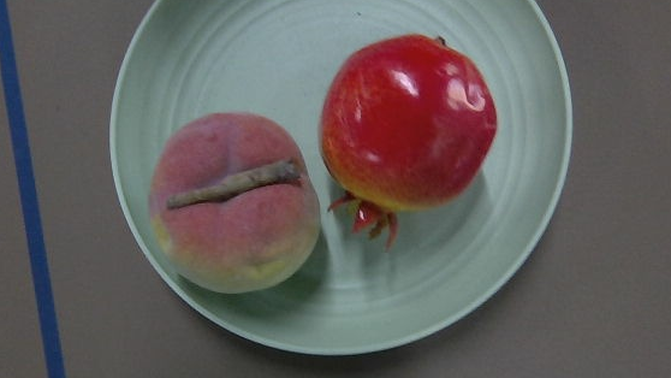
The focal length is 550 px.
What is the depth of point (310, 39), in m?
0.296
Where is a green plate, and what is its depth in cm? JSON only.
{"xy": [253, 29], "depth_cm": 29.3}
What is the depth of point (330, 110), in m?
0.237
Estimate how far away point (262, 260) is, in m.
0.234
